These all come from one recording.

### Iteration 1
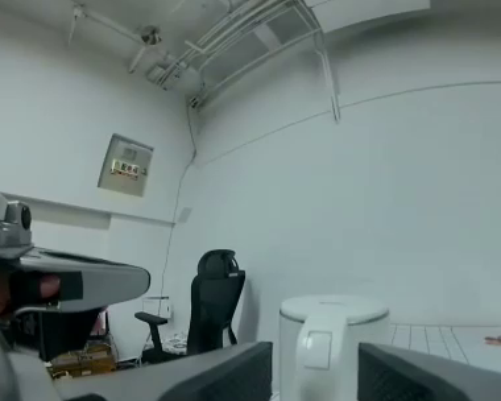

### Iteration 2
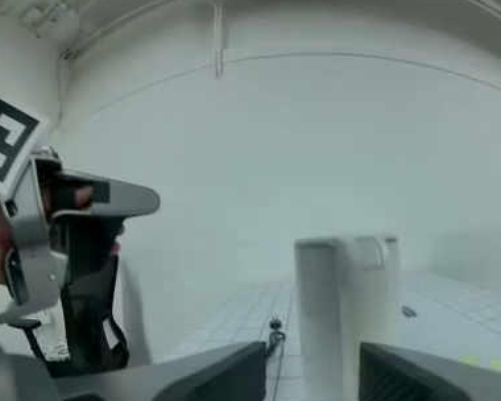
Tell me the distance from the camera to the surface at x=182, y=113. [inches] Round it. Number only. 48
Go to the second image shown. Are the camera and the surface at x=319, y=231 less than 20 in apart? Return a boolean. False
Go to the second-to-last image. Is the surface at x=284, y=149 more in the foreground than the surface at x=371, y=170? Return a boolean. False
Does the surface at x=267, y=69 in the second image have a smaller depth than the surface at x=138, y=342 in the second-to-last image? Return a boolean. True
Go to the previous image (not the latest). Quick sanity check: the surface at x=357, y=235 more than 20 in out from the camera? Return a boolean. True
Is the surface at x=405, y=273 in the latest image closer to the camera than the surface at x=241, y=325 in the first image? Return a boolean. True
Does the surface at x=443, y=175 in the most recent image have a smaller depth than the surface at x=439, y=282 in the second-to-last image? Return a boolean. False
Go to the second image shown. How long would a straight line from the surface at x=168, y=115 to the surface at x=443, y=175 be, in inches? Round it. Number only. 65
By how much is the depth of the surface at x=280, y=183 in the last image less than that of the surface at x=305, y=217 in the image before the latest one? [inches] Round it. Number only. 6
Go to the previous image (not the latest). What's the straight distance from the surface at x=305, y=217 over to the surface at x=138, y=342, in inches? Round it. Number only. 74
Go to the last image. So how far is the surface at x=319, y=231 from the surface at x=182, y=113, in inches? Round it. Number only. 41
